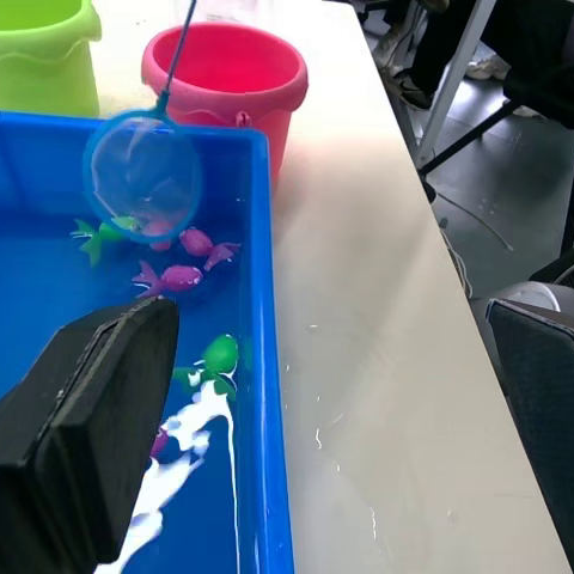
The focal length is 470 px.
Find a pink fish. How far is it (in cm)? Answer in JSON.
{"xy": [179, 278], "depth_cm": 26.6}
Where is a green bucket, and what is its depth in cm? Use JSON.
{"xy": [17, 54], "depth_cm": 26.9}
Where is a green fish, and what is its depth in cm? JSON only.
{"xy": [91, 233], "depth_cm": 28.6}
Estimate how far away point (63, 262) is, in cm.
27.1
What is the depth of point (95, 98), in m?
0.33
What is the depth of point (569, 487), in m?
0.07
